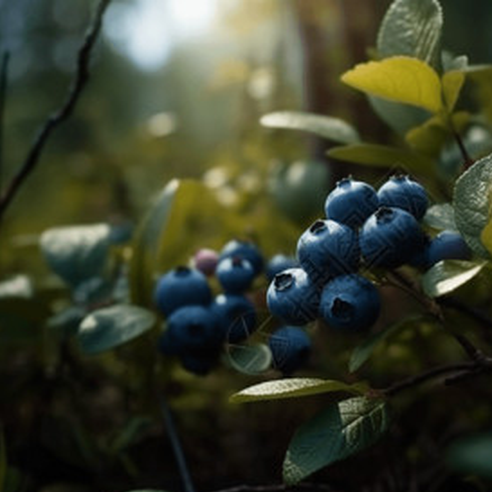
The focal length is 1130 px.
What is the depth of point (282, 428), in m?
0.33
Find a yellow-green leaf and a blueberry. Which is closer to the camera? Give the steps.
Yellow-green leaf: at (399, 82), depth ~ 24.6 cm
Blueberry: at (328, 251), depth ~ 21.9 cm
Compare the depths: 21.9 < 24.6
Answer: blueberry
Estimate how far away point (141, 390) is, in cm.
30.6
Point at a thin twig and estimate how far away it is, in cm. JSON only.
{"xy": [182, 462], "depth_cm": 27.3}
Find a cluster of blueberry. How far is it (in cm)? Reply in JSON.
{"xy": [357, 249], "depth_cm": 22.2}
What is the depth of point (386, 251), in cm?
21.8
